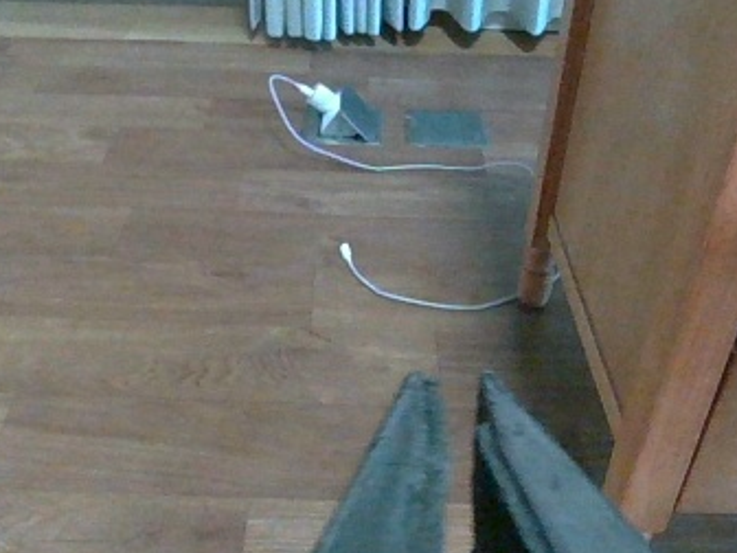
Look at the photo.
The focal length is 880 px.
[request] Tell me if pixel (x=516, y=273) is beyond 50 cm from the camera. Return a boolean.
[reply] True
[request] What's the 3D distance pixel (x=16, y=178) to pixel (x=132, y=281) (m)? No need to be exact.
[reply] 0.31 m
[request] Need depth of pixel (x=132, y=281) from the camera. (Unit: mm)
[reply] 1023 mm
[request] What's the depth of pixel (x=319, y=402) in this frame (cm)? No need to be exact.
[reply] 88 cm
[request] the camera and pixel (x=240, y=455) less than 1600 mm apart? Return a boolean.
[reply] True
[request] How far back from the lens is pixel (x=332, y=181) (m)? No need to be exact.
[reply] 1.23 m
